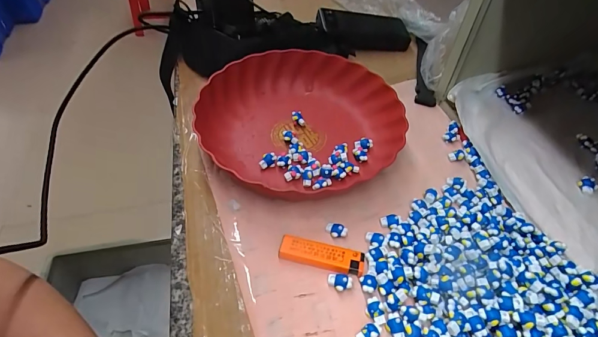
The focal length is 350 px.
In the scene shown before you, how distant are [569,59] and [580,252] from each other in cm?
32.4

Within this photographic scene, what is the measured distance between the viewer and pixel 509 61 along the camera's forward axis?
48.2 centimetres

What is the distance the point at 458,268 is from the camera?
31.9cm

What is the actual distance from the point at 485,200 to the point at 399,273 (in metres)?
0.150

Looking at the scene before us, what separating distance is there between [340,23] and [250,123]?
0.286m

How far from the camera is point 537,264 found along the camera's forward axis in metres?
0.321

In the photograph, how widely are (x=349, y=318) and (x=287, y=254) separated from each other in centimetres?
7.8

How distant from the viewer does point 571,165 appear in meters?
0.416

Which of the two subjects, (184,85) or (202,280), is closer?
(202,280)

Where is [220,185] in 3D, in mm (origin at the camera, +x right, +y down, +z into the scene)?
(-89, 19, 391)

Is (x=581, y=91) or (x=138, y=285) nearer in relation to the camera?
(x=581, y=91)

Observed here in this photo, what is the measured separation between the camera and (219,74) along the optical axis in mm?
458

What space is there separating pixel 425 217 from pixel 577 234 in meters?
0.151

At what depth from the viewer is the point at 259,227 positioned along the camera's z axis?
0.357 metres

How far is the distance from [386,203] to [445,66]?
0.794 feet

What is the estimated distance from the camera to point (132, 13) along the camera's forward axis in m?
2.406

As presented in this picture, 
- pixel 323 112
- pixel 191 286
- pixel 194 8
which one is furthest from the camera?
pixel 194 8

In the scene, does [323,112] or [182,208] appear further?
[323,112]

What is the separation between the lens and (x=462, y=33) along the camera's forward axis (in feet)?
1.440

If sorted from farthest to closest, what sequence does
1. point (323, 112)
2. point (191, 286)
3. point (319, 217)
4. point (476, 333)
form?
point (323, 112) > point (319, 217) > point (191, 286) > point (476, 333)

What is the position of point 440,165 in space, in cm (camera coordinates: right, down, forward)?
(17.4, -0.4, 42.4)

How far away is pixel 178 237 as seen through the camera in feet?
1.164

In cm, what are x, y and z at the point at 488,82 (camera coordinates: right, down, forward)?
(27.0, -12.2, 49.1)
